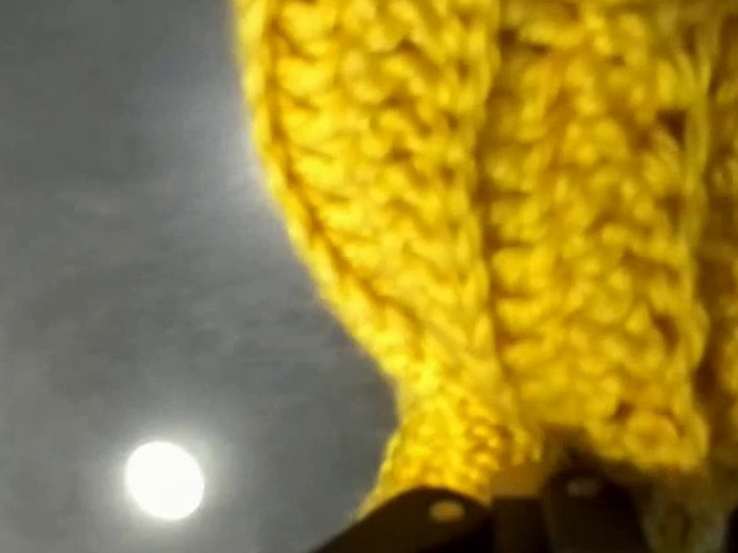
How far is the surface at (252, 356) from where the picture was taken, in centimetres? Approximately 21.0 cm
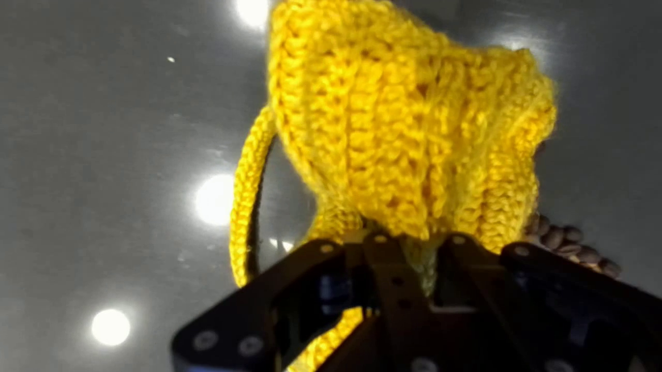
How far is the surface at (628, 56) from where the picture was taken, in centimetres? Approximately 19.2 cm
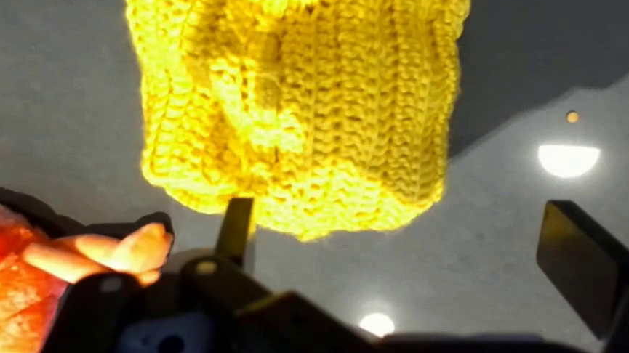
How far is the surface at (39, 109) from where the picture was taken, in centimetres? Approximately 31.9 cm
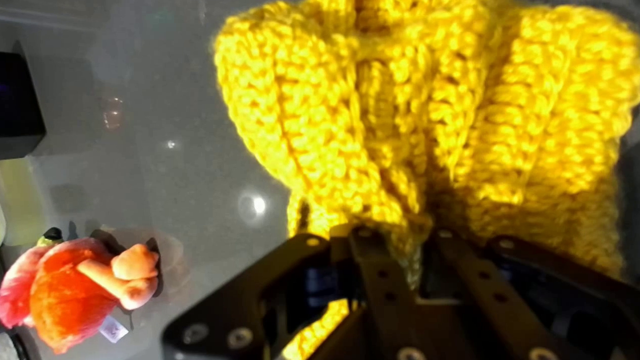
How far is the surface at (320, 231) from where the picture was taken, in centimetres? Approximately 14.1 cm
